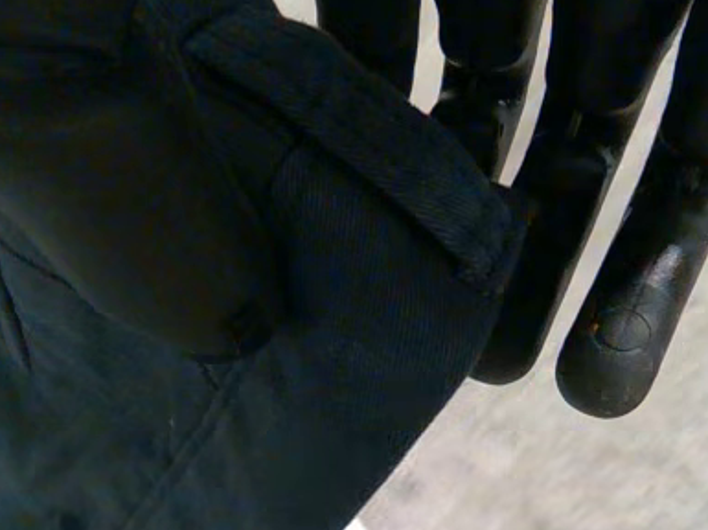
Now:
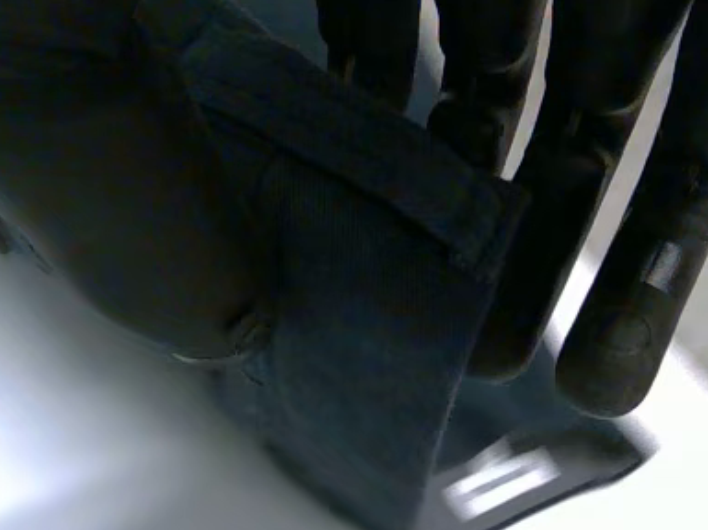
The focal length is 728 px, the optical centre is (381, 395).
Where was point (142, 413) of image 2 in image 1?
out of view
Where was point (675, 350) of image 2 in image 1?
out of view
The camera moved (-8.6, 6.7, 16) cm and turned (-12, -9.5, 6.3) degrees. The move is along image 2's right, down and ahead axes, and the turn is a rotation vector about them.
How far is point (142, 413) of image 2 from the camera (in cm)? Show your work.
Same point in image 1: out of view, so can't triangulate
Depth ≈ 24.3 cm
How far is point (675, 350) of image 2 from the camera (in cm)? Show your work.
Same point in image 1: out of view, so can't triangulate
Depth ≈ 61.6 cm
